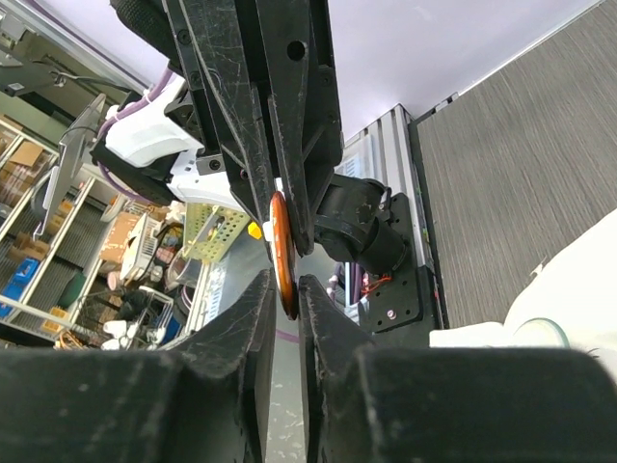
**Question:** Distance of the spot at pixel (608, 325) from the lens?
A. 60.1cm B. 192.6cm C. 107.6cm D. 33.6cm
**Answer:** D

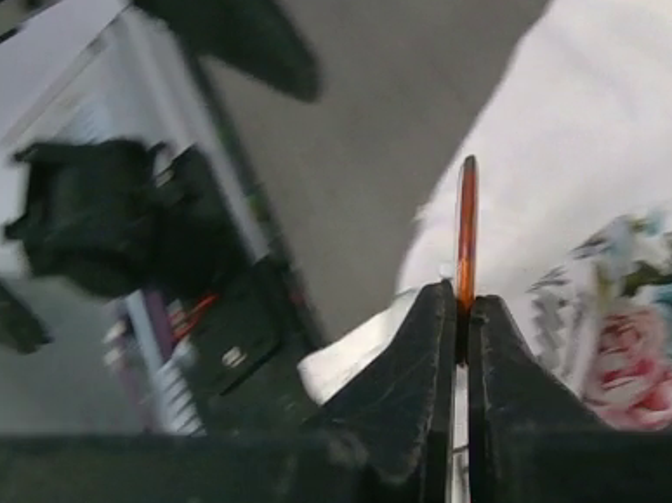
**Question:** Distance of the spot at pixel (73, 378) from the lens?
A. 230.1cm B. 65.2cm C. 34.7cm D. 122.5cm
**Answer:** B

